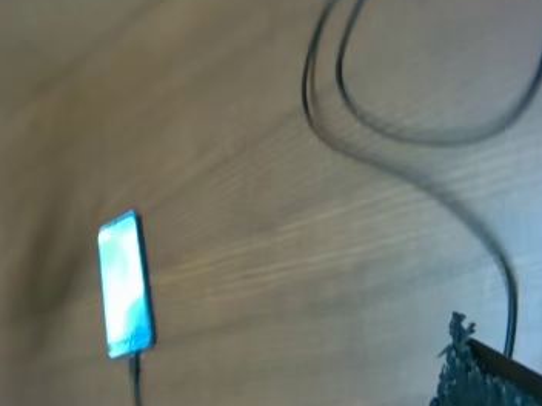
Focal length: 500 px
- Along its longest axis, how long is the phone?
(A) 163 mm (B) 652 mm (C) 326 mm (D) 1304 mm
- A
